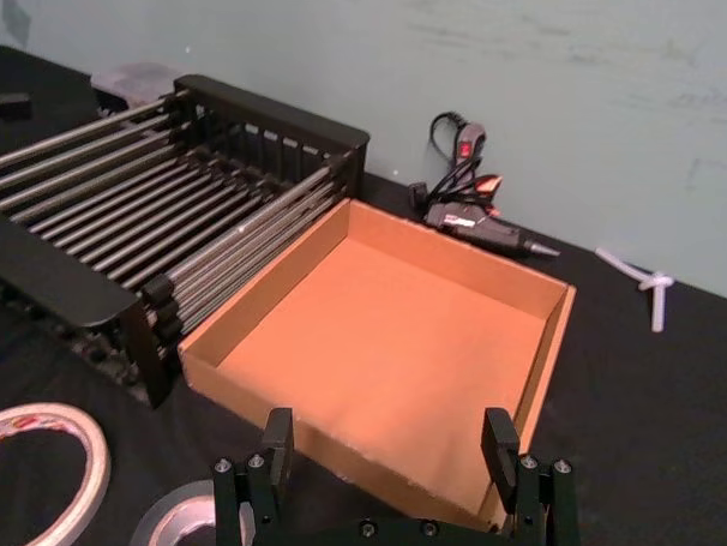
Note to self: check how much farther the surface at [517, 220] is from the camera than the surface at [80, 298].
0.24 m
What is the distance between the camera and the surface at [241, 306]?
0.32 m
How much further away from here is the surface at [244, 37] than the surface at [344, 280]?
0.13 m
